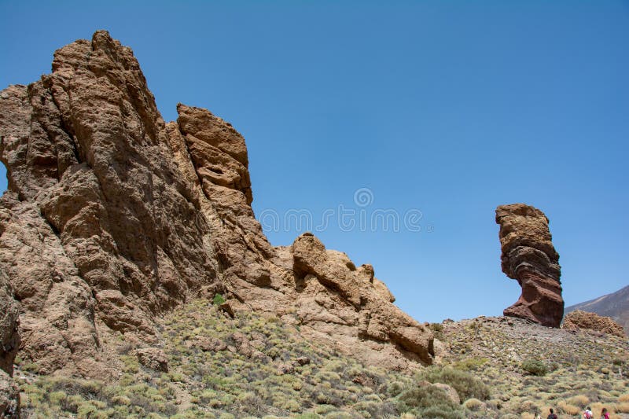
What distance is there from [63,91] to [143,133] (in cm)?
386

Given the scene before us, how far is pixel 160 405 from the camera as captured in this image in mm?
13016

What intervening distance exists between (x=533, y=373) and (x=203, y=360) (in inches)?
818

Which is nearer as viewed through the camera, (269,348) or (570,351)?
(269,348)

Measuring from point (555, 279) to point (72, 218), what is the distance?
39.6 metres

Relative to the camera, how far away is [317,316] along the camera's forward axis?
24969mm

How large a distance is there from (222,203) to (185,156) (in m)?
3.76

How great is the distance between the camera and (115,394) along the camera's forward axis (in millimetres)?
12656

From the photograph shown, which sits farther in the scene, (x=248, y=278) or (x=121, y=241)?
(x=248, y=278)

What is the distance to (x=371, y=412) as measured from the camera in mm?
17000

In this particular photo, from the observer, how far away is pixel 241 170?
30500 mm

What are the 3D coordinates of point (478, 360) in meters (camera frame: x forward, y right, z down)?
(30.25, 10.75, 9.90)

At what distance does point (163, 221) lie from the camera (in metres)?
21.8

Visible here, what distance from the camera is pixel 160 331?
1819 centimetres

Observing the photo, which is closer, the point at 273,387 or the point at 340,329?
the point at 273,387

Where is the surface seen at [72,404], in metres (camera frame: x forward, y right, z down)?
(11.15, -5.84, 4.71)

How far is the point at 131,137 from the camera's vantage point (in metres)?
21.4

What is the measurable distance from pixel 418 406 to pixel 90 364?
469 inches

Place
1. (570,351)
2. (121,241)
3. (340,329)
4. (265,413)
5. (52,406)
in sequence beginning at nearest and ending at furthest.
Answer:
1. (52,406)
2. (265,413)
3. (121,241)
4. (340,329)
5. (570,351)

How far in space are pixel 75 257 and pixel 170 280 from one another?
4879 millimetres

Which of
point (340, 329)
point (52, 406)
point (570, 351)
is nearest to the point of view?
point (52, 406)

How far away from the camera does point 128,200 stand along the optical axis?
19.4 meters

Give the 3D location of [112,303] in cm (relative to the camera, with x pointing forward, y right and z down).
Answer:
(1636, -718, 332)
